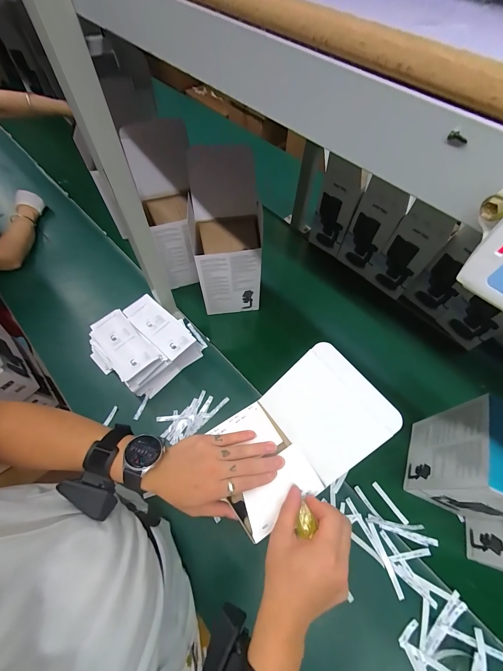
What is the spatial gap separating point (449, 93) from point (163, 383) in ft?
2.178

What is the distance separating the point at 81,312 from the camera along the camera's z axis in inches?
35.41

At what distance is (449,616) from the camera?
47.1cm

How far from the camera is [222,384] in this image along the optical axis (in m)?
0.669

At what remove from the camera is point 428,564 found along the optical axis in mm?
509

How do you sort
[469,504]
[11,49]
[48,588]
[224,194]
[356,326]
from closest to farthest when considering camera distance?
[48,588] → [469,504] → [224,194] → [356,326] → [11,49]

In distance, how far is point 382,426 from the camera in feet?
1.132

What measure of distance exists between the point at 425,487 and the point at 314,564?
34.7cm

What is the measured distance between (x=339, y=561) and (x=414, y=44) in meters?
0.395

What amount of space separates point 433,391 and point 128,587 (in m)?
0.709

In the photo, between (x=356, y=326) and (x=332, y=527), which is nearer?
(x=332, y=527)

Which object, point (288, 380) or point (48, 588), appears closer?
point (48, 588)

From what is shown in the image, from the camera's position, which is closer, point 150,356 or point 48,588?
point 48,588

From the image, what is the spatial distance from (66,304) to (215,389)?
0.614 meters

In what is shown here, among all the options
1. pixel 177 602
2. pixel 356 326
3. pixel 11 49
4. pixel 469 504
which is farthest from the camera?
pixel 11 49

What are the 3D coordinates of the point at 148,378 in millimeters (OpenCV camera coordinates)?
(-238, 100, 634)

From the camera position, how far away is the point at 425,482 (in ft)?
1.677

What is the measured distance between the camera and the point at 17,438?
1.089 ft

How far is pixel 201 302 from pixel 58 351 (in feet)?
1.300

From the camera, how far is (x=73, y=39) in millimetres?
309

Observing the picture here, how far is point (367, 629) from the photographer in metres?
0.469

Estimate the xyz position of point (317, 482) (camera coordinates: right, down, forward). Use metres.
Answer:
(0.089, 0.197, 0.367)

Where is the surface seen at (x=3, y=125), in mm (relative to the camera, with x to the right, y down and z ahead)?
(-1143, -965, 1259)
